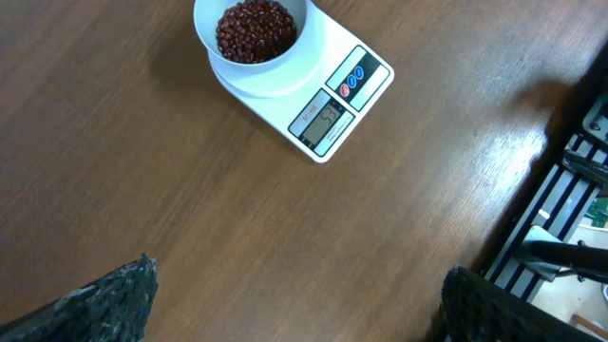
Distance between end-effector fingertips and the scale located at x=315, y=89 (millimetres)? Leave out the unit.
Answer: 313
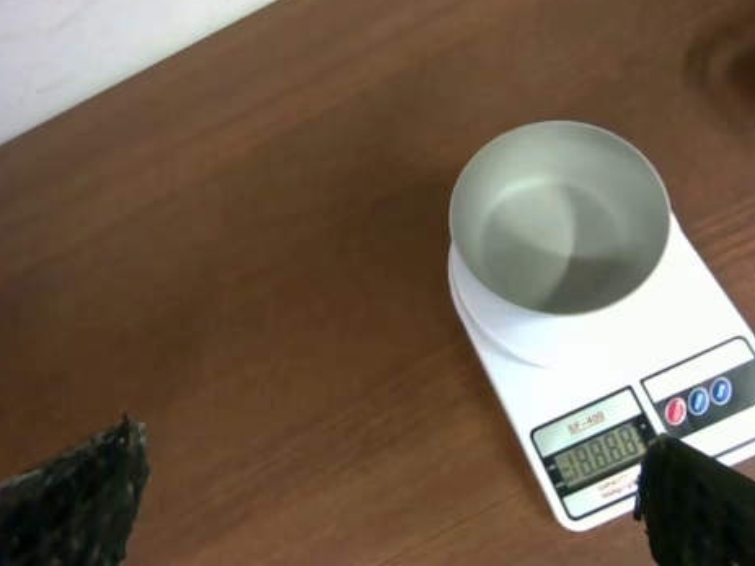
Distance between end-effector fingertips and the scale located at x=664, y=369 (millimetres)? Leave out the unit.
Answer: 274
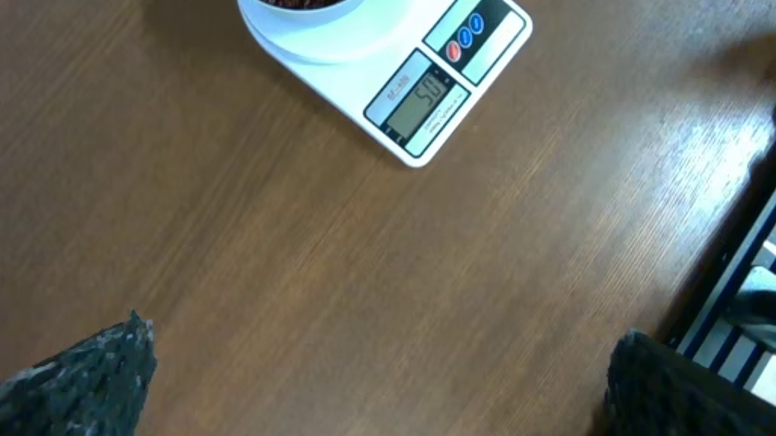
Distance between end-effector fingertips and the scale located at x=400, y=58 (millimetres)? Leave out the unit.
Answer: 309
